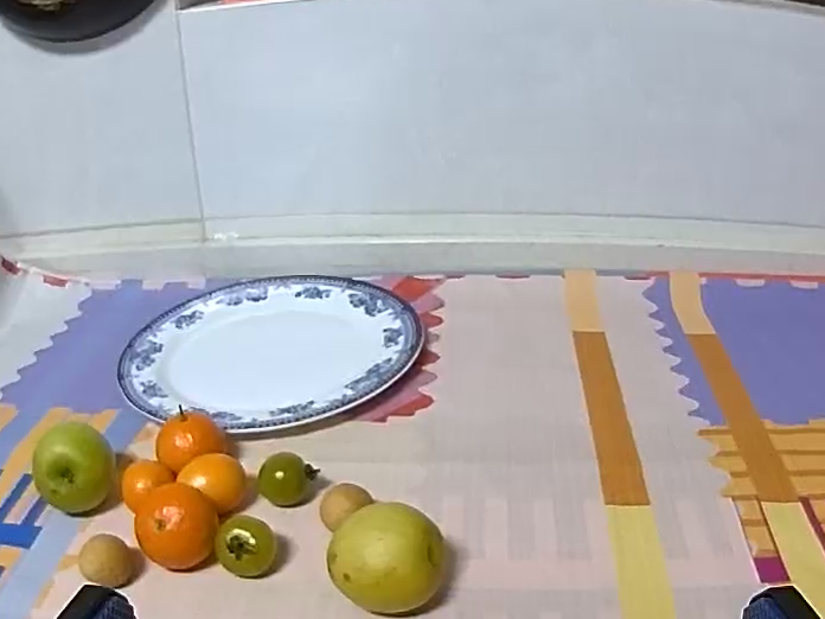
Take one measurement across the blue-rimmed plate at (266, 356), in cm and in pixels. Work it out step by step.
True size ≈ 21.7 cm
Opposite edges: (118, 380), (421, 329)
Apparent size = √((421 − 118)² + (380 − 329)²) = 307 px
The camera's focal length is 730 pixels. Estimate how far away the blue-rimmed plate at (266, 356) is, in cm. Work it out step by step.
Distance from the camera = focal length × true size ÷ apparent size = 730 × 21.7 ÷ 307 = 51.6 cm
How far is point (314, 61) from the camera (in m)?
0.529
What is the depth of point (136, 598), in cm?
31.7
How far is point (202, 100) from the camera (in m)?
0.550
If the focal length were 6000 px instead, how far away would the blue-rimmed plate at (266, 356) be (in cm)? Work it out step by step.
Distance from the camera = focal length × true size ÷ apparent size = 6000 × 21.7 ÷ 307 = 424.1 cm
